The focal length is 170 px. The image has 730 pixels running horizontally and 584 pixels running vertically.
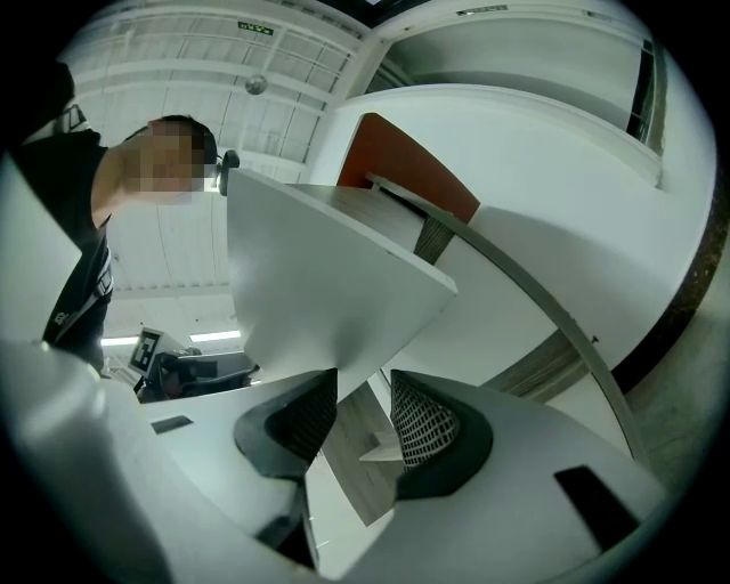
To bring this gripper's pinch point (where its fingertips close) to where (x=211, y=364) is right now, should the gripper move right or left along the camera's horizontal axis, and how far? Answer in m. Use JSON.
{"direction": "left", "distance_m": 0.163}

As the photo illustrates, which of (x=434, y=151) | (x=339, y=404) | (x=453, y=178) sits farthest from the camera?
(x=339, y=404)

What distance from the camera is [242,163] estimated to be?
1.376 m

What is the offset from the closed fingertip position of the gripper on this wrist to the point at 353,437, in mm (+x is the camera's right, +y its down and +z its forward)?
(-46, 586, 501)

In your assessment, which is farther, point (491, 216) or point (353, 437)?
point (353, 437)

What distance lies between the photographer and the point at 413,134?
0.587m

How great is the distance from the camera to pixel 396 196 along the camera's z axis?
0.688ft

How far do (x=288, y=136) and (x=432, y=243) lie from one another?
227.1 centimetres

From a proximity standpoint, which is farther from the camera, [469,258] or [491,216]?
[491,216]

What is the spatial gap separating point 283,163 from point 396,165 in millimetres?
2068

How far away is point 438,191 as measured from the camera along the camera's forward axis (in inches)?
12.81

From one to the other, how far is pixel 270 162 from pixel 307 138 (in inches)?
19.95

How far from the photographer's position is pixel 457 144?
453mm

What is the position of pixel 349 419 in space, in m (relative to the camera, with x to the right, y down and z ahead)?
(-0.070, 0.584, 0.666)

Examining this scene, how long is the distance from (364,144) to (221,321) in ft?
11.519

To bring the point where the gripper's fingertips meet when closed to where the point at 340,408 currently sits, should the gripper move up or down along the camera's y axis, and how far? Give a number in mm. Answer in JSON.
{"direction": "down", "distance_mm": 492}

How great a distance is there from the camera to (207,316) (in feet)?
7.508

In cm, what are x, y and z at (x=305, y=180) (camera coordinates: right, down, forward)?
(-66.7, -120.6, 167.2)

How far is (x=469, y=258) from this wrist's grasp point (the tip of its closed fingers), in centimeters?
13.5

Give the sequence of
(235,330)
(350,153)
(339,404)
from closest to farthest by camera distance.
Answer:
(350,153), (339,404), (235,330)

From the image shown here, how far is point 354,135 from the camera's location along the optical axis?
0.618 ft

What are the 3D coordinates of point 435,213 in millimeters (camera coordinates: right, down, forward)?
(70, -76, 159)

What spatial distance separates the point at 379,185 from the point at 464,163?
0.479m

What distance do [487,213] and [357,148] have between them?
1.432 feet

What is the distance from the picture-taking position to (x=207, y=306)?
218.5cm

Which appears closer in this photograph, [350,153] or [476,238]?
[476,238]

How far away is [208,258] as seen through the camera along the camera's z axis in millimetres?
1864
